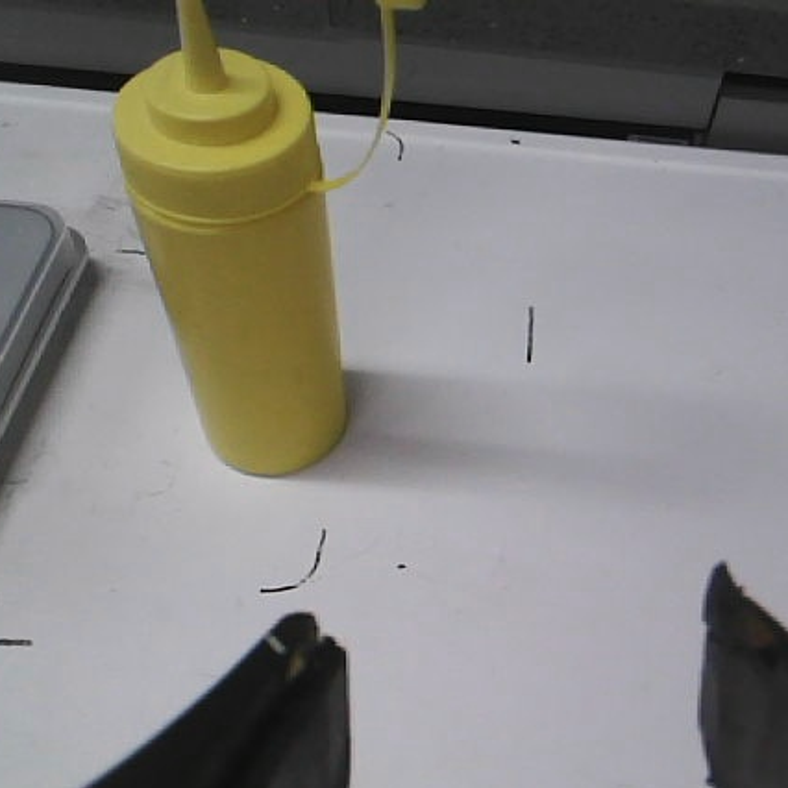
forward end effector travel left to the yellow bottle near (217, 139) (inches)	7
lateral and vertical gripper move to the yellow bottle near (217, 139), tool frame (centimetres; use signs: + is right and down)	[-9, -5]
